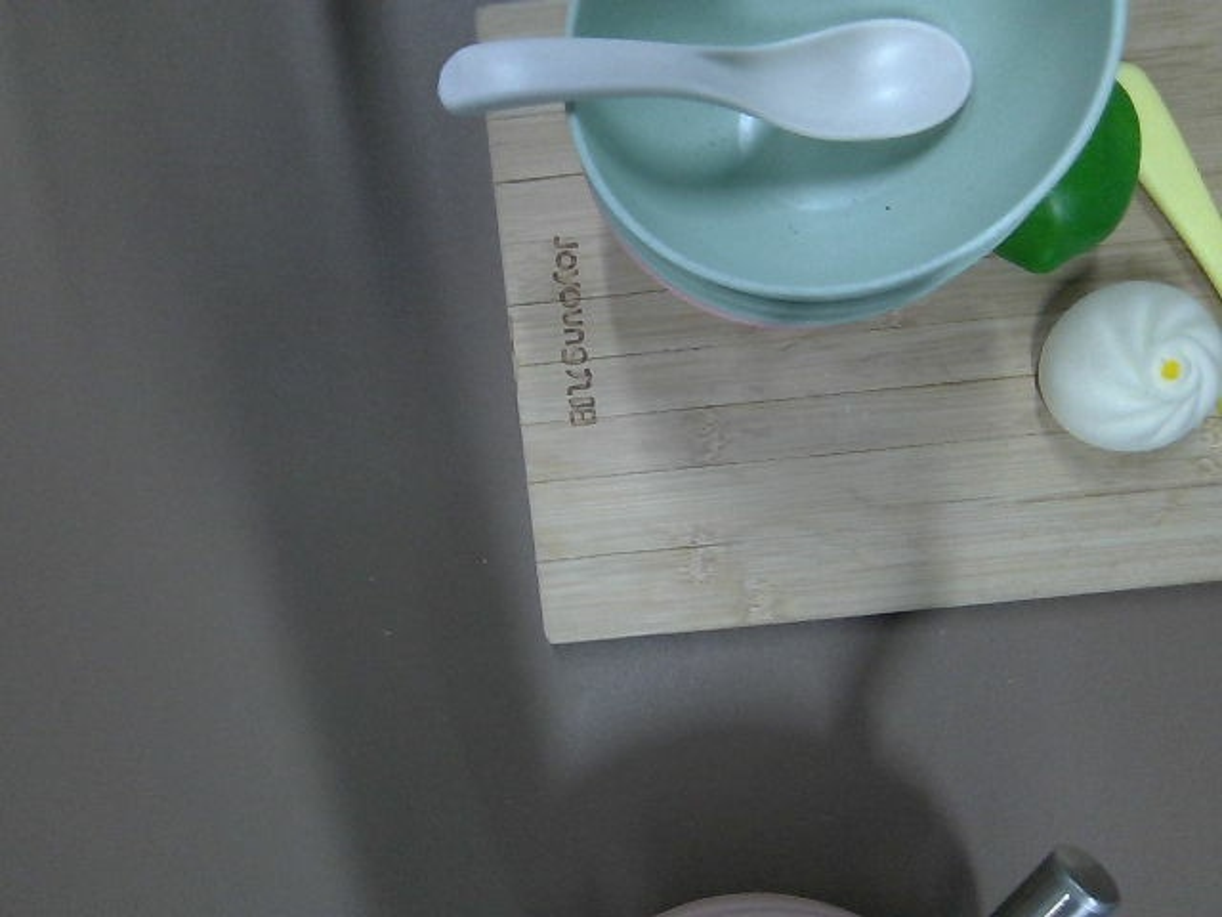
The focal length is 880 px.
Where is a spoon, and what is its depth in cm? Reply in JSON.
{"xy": [875, 77], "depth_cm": 25.2}
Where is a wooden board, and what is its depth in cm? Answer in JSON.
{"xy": [875, 467], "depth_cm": 33.3}
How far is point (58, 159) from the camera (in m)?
0.344
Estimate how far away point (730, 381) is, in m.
0.331
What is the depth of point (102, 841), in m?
0.373
